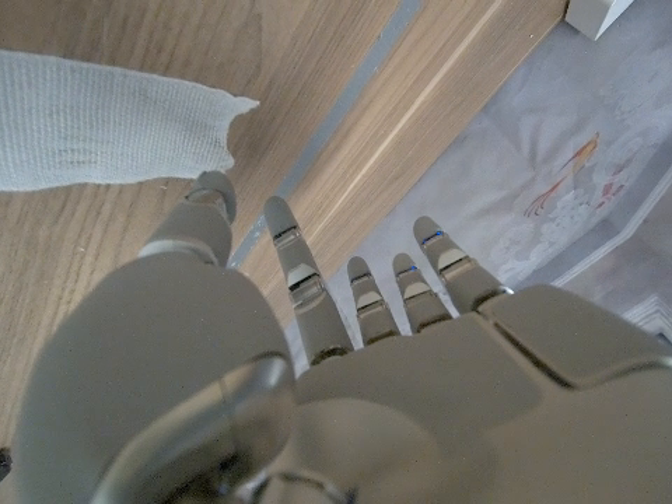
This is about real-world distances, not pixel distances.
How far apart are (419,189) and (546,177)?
6.35 inches

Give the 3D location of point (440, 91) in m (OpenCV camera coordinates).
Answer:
(0.102, -0.143, 0.306)

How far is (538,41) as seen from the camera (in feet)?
1.244

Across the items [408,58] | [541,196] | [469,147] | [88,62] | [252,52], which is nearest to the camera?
[88,62]

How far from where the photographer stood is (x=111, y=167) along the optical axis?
148 millimetres

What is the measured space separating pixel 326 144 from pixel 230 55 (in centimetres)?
10.9

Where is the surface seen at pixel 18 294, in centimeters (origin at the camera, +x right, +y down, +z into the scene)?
(-16.6, 2.1, 16.5)

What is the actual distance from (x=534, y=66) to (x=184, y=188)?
0.442 m

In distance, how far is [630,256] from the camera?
1.130 feet

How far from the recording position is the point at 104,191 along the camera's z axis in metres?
0.154

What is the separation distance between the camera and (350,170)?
0.304 metres

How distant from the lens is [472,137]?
43.8cm

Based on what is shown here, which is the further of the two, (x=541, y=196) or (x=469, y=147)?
(x=469, y=147)

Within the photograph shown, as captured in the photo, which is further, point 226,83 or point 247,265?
point 247,265

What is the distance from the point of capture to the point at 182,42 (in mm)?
131

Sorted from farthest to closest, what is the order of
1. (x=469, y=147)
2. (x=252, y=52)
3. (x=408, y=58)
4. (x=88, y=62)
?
(x=469, y=147)
(x=408, y=58)
(x=252, y=52)
(x=88, y=62)

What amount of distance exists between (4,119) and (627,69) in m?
0.527

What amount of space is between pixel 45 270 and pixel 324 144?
185 mm

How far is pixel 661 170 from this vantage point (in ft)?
1.113

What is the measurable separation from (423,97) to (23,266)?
12.02 inches

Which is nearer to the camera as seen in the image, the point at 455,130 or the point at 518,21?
the point at 518,21

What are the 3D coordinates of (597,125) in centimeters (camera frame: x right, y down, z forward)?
(31.1, -13.8, 37.0)

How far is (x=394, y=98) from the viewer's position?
0.858 ft
